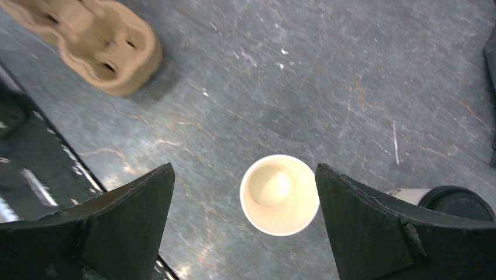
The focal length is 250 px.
forward end effector travel left to the lidless white cup located at [278, 191]:
0.100 m
sideways alignment to the black lid located at [451, 200]:
Right: 0.229 m
remaining gripper advance to the black lid located at [451, 200]:
0.042 m
the lidless white cup located at [278, 191] lateral offset from the fingertips:
Right: 0.049 m
